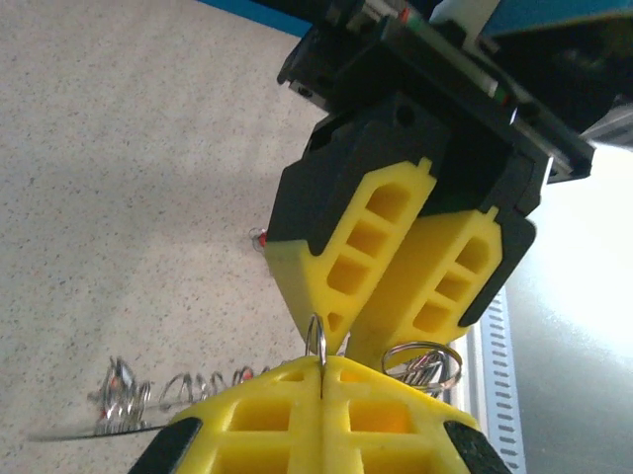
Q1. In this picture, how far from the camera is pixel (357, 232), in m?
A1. about 0.110 m

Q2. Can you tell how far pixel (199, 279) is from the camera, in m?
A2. about 0.383 m

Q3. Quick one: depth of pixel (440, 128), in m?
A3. about 0.106 m

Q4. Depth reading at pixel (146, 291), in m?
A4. about 0.363 m

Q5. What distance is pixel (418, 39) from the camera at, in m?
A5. about 0.100 m

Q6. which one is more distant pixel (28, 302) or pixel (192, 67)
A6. pixel (192, 67)

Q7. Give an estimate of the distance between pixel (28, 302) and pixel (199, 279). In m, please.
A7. about 0.144 m

